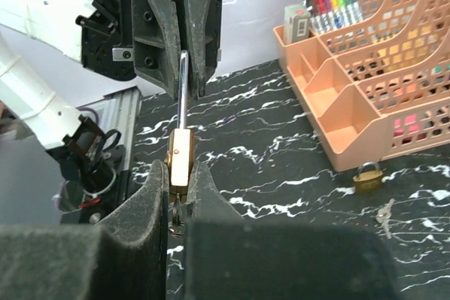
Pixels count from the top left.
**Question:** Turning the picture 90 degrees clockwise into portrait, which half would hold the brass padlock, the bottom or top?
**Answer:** bottom

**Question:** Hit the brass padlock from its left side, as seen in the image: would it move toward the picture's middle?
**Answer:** no

